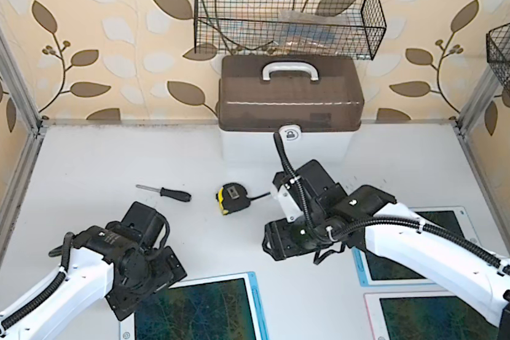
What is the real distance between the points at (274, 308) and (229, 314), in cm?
9.0
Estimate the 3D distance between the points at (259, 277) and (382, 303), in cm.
25.1
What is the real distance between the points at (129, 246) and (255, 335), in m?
0.388
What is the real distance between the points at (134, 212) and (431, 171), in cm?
81.1
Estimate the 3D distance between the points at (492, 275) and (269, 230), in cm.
36.2
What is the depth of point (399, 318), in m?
0.893
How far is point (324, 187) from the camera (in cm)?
66.8
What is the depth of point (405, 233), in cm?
55.1
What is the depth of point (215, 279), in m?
0.944
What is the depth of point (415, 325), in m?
0.887
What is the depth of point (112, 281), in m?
0.589
